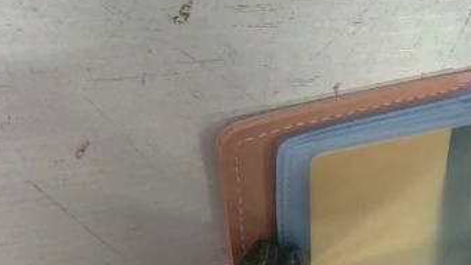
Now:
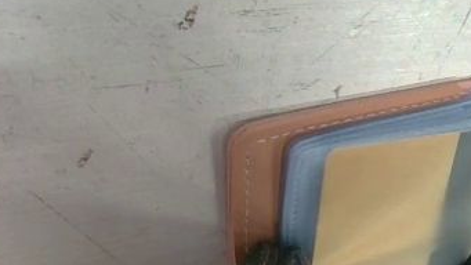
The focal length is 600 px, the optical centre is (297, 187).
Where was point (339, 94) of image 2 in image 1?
[337, 91]
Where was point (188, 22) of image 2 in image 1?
[183, 16]
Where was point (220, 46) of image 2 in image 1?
[216, 40]
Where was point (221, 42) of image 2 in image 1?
[217, 36]
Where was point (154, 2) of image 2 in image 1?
out of view
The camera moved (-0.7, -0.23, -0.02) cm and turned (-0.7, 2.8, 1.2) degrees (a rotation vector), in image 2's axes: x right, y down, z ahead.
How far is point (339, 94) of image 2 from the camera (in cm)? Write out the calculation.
Same point in image 1: (337, 91)
Lens distortion: small
Corrected for the turn = (337, 91) rotated by (0.7, -2.8, -1.2) degrees = (306, 83)
Shift in x = 306 - 339 = -33 px
Pixels from centre = 306 - 297 = 9 px
Depth = (focal length * move right - pixels from centre * move ahead) / shift = (600 * (-0.7) - 9 * (-0.02)) / (-33) = (-420 - (-0.18)) / (-33) = -419.82 / (-33) = 12.7 cm
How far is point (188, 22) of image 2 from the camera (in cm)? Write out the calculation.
Same point in image 1: (183, 16)
Lens distortion: small
Corrected for the turn = (183, 16) rotated by (0.7, -2.8, -1.2) degrees = (148, 9)
Shift in x = 148 - 188 = -40 px
Pixels from centre = 148 - 297 = -149 px
Depth = (focal length * move right - pixels from centre * move ahead) / shift = (600 * (-0.7) - (-149) * (-0.02)) / (-40) = (-420 - 2.98) / (-40) = -422.98 / (-40) = 10.6 cm
